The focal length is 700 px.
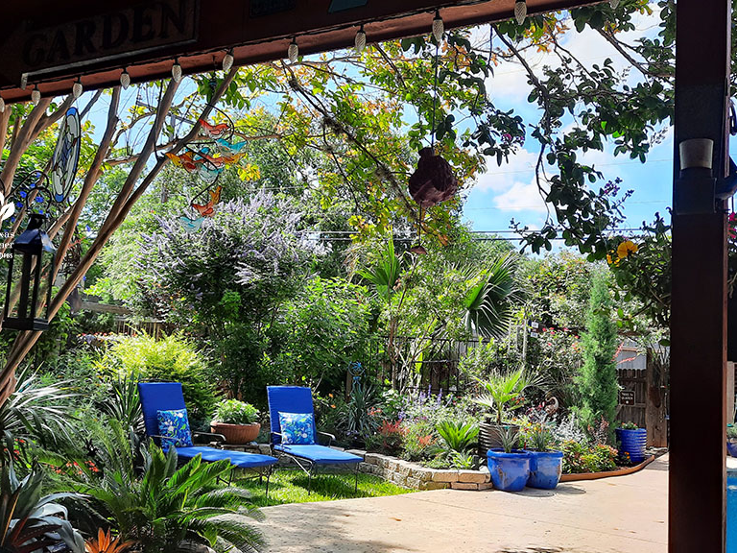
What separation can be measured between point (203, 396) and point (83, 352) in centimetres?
148

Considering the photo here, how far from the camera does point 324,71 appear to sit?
435 centimetres

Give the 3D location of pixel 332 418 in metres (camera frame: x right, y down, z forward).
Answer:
(-0.41, 1.61, 7.99)

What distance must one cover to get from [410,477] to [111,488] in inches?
142

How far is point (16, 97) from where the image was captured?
2.59m

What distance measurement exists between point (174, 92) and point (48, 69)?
0.94m

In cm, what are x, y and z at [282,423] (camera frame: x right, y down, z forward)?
(-80, 138, 656)

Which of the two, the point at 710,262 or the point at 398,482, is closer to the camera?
the point at 710,262

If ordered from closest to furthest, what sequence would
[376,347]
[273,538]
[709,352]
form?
1. [709,352]
2. [273,538]
3. [376,347]

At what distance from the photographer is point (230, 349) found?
7.97m

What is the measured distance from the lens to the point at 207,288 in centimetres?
818

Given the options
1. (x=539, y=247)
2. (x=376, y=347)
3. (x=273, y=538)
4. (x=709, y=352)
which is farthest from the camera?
(x=376, y=347)

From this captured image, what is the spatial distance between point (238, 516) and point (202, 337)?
4.29 meters

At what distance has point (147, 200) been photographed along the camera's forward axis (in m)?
14.3

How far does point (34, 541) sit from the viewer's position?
3.01m

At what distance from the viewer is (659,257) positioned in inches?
80.6

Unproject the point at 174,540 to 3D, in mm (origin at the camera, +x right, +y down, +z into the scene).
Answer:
(-930, 1265, 3357)

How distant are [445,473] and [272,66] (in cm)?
397

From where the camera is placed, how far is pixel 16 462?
3.74 meters

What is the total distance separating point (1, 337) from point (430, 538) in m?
4.63

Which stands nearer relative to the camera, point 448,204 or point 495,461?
point 448,204

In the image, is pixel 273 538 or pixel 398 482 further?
pixel 398 482

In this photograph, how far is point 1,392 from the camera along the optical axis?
3003mm
